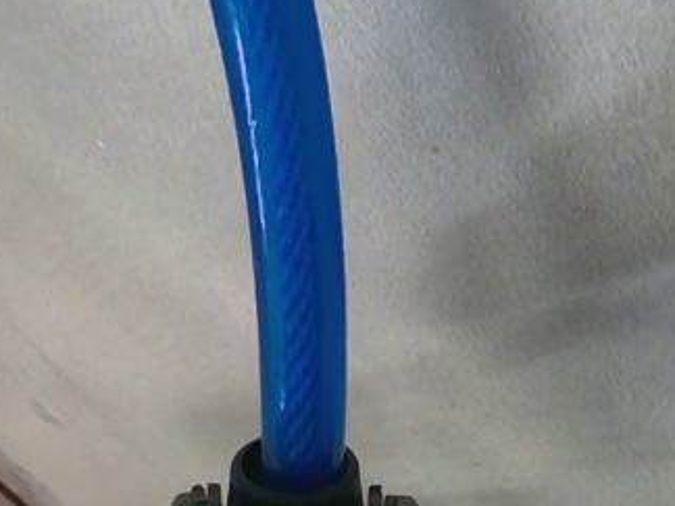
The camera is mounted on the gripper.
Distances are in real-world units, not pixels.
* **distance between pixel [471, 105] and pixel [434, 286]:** 0.043 metres.
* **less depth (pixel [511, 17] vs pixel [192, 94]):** Pixel [511, 17].
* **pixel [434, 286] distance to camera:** 0.167 metres.
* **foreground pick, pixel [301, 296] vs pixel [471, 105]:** Pixel [301, 296].
